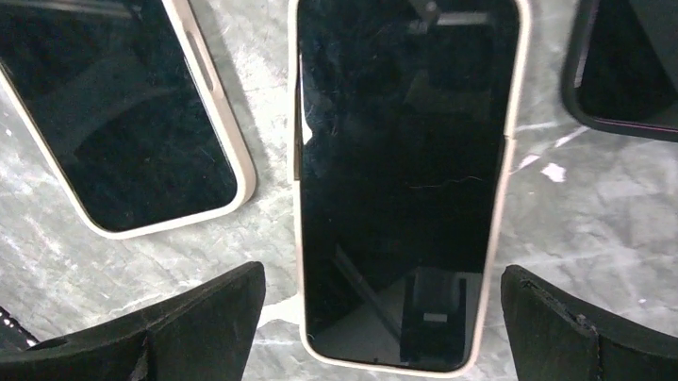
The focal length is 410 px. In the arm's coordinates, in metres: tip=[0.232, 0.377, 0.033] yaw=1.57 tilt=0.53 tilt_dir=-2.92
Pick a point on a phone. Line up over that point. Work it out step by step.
Phone: at (103, 62)
Going straight down, the gripper lands at: (386, 260)
Error right in the image ≈ -0.097 m
Error up in the image ≈ 0.072 m
Image right, in the arm's axes = (cos(yaw), sin(yaw)) = (cos(1.57), sin(1.57)) = (0.001, 1.000)
Image up, in the arm's axes = (-sin(yaw), cos(yaw)) = (-1.000, 0.001)
Move = error right × image right + error up × image up = -0.097 × (0.001, 1.000) + 0.072 × (-1.000, 0.001) = (-0.072, -0.097) m
Target = tip + move = (0.232, 0.377) + (-0.072, -0.097) = (0.160, 0.280) m
Distance to move = √((-0.072)² + (-0.097)²) = 0.121 m
Lined up already (within 0.02 m)? 0.121 ≥ 0.02, so no
